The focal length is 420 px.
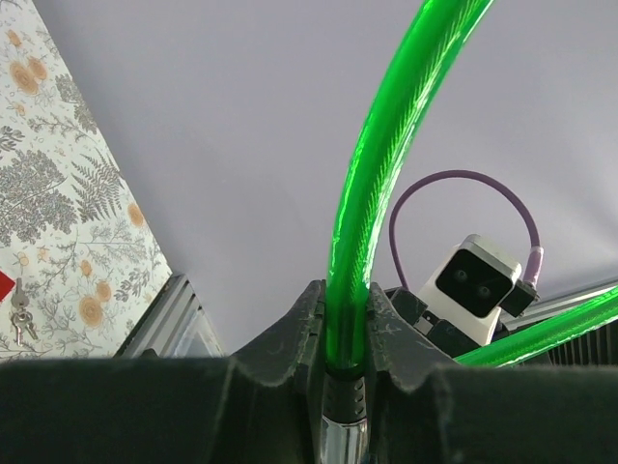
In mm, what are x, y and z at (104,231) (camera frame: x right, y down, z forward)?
(-287, 0, 617)

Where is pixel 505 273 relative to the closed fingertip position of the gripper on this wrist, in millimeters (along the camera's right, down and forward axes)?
(112, 6, 104)

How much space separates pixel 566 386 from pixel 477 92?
0.75m

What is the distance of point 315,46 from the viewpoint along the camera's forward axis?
671mm

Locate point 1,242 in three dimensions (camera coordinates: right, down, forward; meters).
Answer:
(-0.307, 0.010, 0.446)

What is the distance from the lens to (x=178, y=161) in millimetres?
738

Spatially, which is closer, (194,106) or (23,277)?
(23,277)

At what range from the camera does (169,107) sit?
0.71 m

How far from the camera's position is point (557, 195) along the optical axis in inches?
29.50

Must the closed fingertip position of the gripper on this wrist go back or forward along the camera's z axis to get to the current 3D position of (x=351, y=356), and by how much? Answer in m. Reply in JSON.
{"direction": "back", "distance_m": 0.034}

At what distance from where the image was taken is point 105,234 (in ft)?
2.03

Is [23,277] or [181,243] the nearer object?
[23,277]

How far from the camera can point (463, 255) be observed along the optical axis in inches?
10.33

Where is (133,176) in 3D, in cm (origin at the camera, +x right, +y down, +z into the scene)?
(-29.9, -9.5, 74.6)

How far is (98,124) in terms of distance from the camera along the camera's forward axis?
0.71 metres

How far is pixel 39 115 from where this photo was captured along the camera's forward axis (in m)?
0.56

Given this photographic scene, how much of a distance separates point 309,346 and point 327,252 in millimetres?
712

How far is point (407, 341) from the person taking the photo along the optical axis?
87 millimetres

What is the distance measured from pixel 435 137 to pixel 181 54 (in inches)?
17.41

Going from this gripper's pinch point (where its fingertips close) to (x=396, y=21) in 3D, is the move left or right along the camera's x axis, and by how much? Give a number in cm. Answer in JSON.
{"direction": "right", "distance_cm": 12.8}

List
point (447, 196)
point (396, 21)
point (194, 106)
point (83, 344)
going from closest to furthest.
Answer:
point (83, 344) → point (396, 21) → point (194, 106) → point (447, 196)

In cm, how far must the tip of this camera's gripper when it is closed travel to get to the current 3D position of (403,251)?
67.1

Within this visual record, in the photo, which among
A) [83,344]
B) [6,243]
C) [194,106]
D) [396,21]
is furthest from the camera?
[194,106]

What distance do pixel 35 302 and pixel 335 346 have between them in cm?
45.6

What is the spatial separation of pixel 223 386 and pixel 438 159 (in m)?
0.75

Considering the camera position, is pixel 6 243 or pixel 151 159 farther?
pixel 151 159

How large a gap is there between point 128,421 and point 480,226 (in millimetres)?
821
